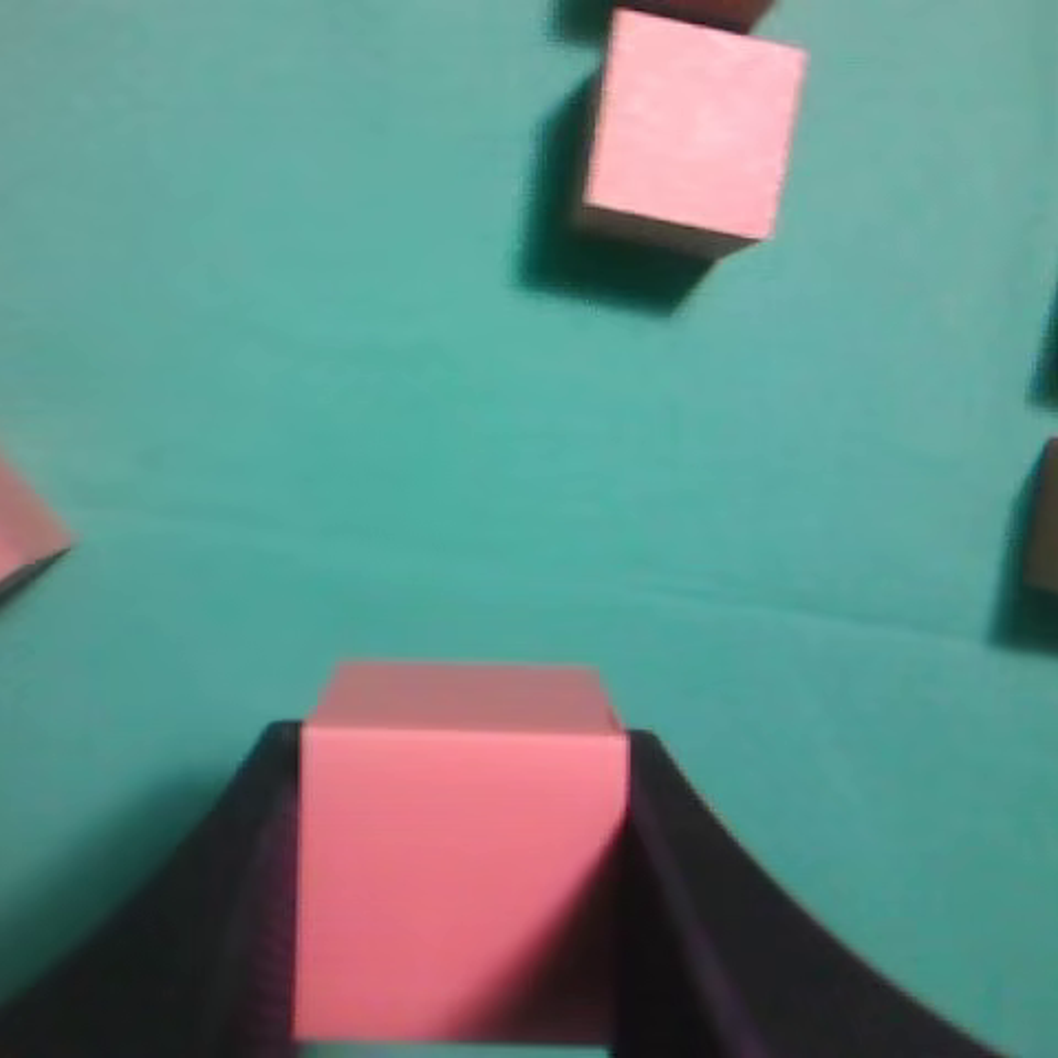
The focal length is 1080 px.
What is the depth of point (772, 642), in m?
0.213
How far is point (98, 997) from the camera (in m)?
0.070
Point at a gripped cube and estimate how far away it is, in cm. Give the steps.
Position in the image: (466, 787)
Endpoints: (300, 850), (613, 858)
Size in pixels = √((613 - 300)² + (858 - 850)²) = 313 px
Actual size ≈ 2.8 cm
Distance from the camera = focal length × actual size / size in pixels = 1080 × 2.8 / 313 = 9.7 cm
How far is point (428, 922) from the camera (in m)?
0.097
